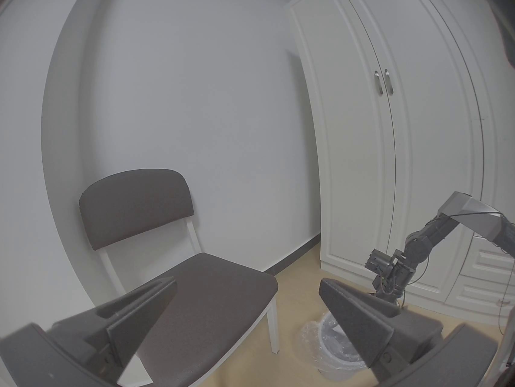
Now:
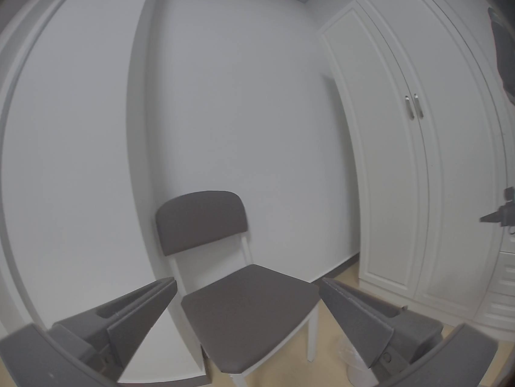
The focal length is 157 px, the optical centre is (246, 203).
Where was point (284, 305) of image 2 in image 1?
[232, 302]
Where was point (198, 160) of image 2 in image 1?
[134, 134]
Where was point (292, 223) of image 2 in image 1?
[247, 205]
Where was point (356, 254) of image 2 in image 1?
[317, 236]
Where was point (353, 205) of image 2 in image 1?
[312, 186]
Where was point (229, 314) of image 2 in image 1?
[169, 316]
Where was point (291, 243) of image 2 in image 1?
[245, 227]
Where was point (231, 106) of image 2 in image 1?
[178, 72]
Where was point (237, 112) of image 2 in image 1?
[185, 80]
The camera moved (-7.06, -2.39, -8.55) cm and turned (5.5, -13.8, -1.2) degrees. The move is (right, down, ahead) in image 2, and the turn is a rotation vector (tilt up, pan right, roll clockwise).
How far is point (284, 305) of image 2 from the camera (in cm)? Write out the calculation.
In image 1: (232, 302)
Lens distortion: too large to triangulate
Depth by eye ≈ 40.9 cm
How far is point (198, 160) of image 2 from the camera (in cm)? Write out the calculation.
In image 1: (134, 134)
Lens distortion: too large to triangulate
Depth by eye ≈ 68.2 cm
